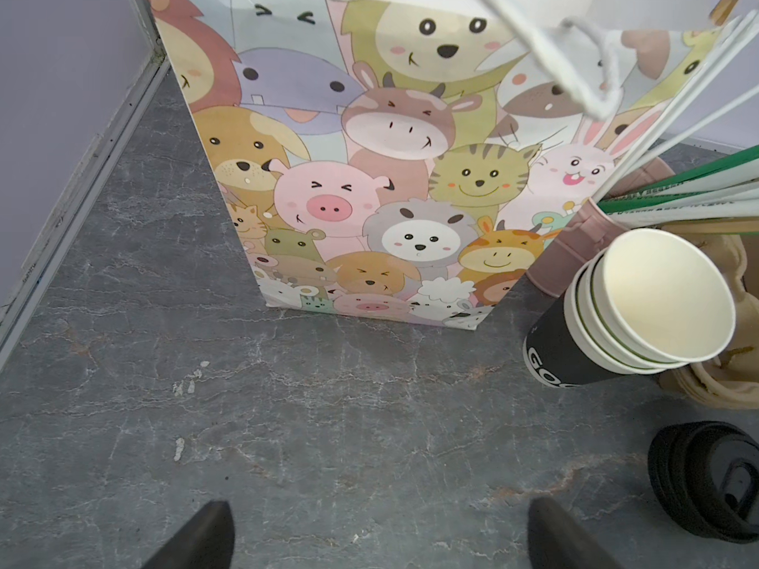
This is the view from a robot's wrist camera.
Is the bag at (409,157) on the gripper's right or left side? Answer in a sentence.
The answer is right.
Is the bag at (409,157) beyond where the jaws end up after a 20 centimeters advance along their pointing direction? Reply YES or NO.
NO
Say whether I should move up or down, in my camera's view, to point at the bag at (409,157). Answer in a sentence.
Shift up.
